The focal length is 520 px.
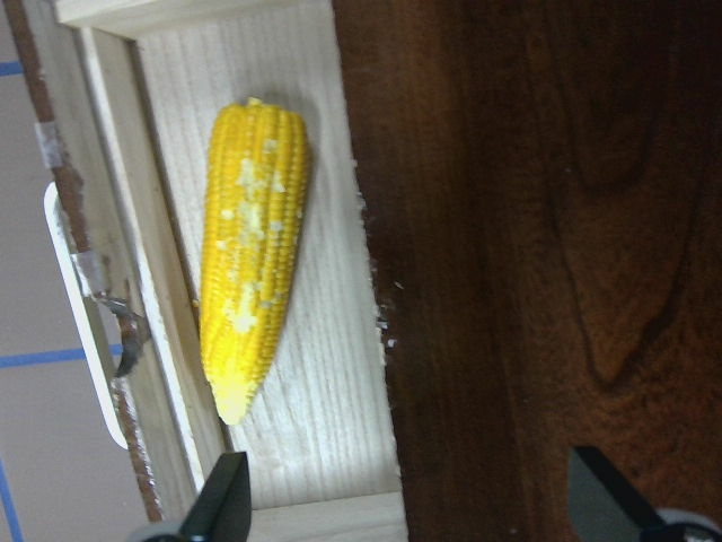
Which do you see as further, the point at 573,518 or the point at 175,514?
the point at 175,514

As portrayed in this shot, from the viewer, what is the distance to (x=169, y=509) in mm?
283

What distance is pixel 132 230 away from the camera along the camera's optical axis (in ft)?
0.895

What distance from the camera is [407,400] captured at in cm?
23.3

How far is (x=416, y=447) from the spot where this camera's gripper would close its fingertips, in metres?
0.081

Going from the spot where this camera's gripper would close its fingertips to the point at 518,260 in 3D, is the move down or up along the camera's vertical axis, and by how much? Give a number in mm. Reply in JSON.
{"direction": "up", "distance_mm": 63}

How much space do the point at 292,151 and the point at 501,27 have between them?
0.112m

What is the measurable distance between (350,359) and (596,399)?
143 millimetres

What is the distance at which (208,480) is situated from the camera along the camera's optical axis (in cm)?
12.8

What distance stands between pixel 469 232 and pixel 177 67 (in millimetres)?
192

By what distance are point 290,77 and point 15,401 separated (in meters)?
0.389

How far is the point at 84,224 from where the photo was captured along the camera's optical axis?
0.794 ft

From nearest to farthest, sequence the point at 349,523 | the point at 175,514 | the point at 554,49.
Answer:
the point at 554,49, the point at 175,514, the point at 349,523

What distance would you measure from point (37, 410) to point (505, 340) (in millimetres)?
434

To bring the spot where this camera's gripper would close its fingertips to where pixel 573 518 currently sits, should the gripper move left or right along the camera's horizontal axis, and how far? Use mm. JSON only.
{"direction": "right", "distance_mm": 45}

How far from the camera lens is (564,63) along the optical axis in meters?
0.206

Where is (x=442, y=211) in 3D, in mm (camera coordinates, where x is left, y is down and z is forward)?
(-33, -25, 216)

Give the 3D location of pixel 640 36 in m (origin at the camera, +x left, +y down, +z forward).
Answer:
(-0.108, -0.092, 0.204)

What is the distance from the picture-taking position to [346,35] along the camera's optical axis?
0.664ft

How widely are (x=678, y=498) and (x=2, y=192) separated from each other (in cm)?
50.9

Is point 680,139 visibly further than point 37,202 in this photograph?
No

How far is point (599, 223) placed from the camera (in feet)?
0.717

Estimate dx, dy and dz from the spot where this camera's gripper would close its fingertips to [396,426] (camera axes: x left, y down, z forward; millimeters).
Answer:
(-2, 11, 75)

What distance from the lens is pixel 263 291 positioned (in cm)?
27.2

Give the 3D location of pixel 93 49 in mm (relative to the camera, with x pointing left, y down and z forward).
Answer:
(133, -110, 257)

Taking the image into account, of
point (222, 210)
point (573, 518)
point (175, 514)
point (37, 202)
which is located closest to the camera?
point (573, 518)

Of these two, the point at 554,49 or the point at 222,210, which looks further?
the point at 222,210
